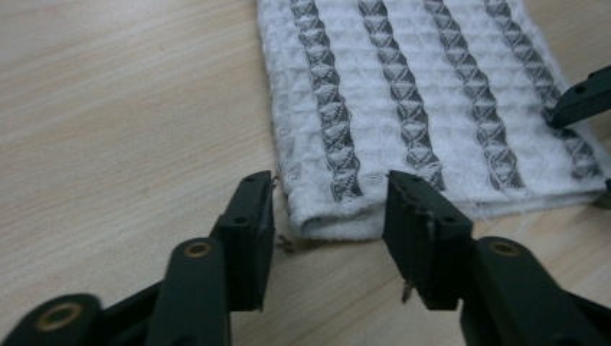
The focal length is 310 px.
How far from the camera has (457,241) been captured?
6.8 cm

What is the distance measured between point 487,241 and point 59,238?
0.418 ft

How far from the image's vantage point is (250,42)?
14.2cm

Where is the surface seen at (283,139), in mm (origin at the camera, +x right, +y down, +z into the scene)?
(-9, -14, 126)

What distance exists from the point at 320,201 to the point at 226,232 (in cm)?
5.2

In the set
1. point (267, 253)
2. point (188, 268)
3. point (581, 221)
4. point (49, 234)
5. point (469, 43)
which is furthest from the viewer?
point (469, 43)

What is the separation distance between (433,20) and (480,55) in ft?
0.096

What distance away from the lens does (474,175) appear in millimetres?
128

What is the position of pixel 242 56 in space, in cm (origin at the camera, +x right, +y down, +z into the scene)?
(-2.8, -5.2, 13.9)

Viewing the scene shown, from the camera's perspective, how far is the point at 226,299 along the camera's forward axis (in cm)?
5.5

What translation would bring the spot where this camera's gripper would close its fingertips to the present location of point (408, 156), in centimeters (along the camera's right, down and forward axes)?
(3.2, -1.4, 1.4)

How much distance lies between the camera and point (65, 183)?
11.1 cm

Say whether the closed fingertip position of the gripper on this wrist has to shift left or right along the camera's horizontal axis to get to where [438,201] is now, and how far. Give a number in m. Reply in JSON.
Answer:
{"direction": "right", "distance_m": 0.024}

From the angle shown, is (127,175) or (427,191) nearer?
(427,191)

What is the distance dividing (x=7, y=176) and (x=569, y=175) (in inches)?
8.67

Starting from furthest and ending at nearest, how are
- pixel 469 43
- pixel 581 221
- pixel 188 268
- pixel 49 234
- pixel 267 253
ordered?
pixel 469 43 → pixel 581 221 → pixel 49 234 → pixel 267 253 → pixel 188 268

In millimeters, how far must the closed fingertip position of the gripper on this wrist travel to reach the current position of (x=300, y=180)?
13

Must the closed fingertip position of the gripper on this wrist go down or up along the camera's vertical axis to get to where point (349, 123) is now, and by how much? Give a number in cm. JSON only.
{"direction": "up", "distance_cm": 2.8}

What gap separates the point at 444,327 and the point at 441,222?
6.0cm

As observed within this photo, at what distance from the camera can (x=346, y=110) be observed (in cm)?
13.3

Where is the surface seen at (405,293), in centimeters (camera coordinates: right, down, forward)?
(3.5, 4.2, 11.0)

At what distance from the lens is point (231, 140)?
4.87 inches

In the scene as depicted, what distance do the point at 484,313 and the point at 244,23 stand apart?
5.67 inches

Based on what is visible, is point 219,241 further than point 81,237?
No

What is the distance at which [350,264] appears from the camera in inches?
4.39

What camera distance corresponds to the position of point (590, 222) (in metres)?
0.128

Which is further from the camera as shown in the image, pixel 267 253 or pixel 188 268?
pixel 267 253
